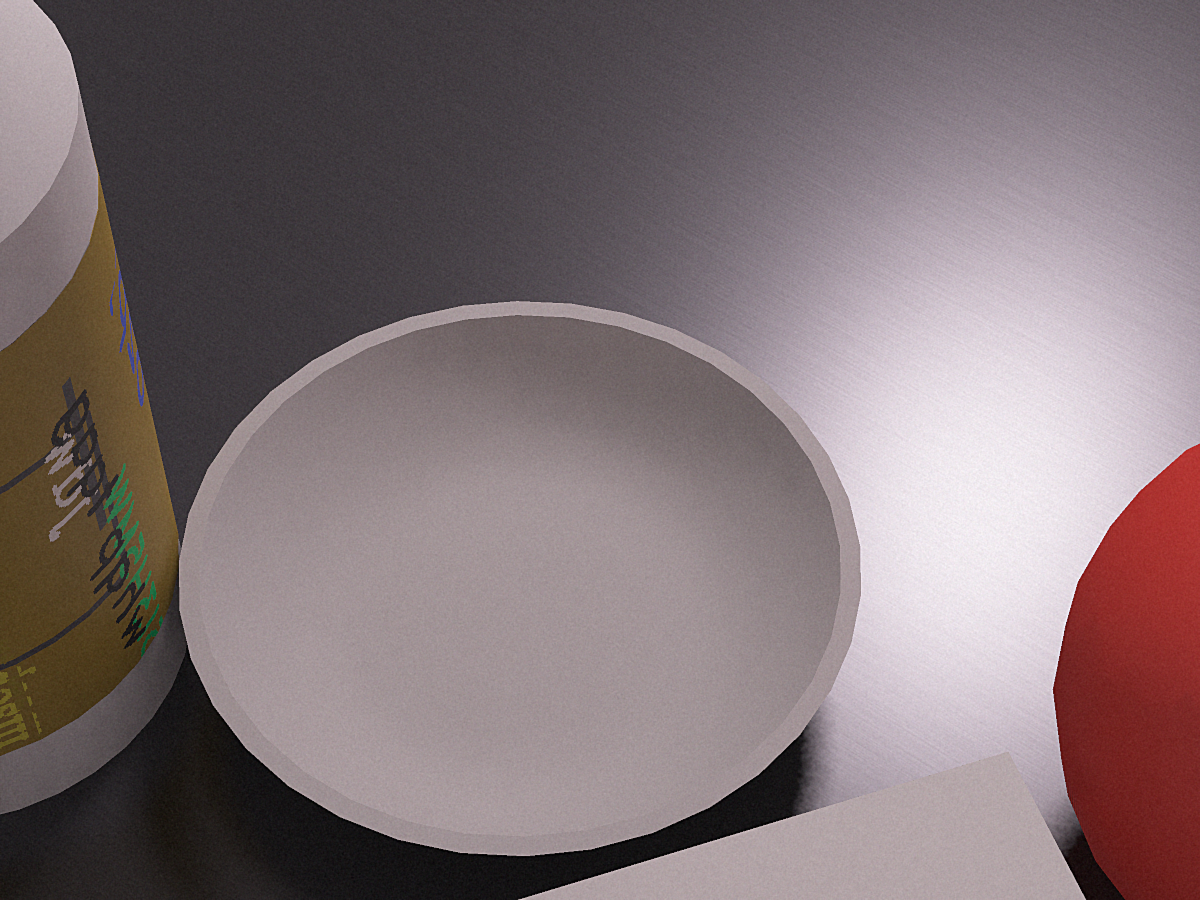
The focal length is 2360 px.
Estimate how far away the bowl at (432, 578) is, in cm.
34.7
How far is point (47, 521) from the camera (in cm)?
30.4
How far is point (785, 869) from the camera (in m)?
0.204
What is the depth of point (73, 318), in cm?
29.0
